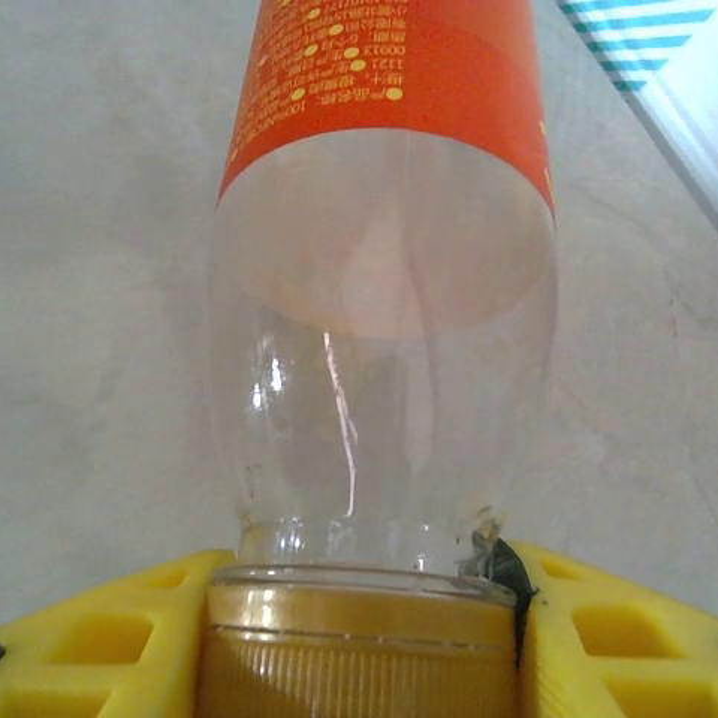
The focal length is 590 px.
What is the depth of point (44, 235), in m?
0.168
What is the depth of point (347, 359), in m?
0.076
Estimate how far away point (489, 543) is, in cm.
7.8
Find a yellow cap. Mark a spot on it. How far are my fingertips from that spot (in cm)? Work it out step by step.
Where the fingertips would meet: pixel (359, 582), depth ≈ 9.3 cm
Yellow cap: pixel (289, 649), depth ≈ 6.3 cm
Ahead = object depth − fingertip depth = 6.3 − 9.3 = -3.0 cm
Right of the fingertips ≈ -0.8 cm
Down from the fingertips ≈ -0.4 cm
Distance = √(ahead² + right² + down²) = √((-3.0)² + (-0.8)² + (-0.4)²) = 3.1 cm
